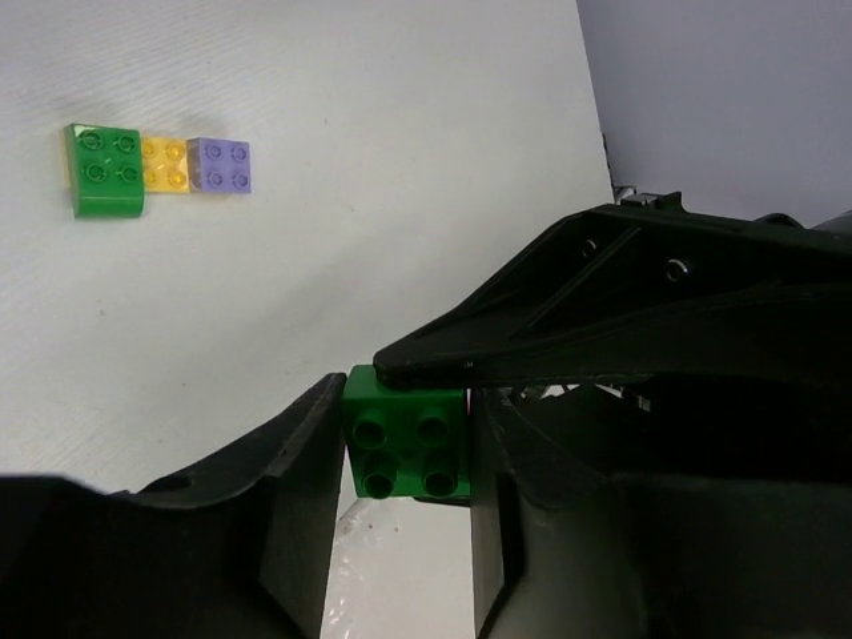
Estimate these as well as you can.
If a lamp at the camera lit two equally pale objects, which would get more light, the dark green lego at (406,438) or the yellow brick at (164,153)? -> The dark green lego
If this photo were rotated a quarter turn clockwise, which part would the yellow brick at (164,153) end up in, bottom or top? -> Top
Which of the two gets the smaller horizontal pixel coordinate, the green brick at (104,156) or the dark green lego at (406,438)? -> The green brick
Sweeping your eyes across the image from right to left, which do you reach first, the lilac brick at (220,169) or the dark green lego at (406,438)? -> The dark green lego
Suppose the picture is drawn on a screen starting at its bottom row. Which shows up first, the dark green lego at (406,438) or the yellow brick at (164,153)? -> The dark green lego
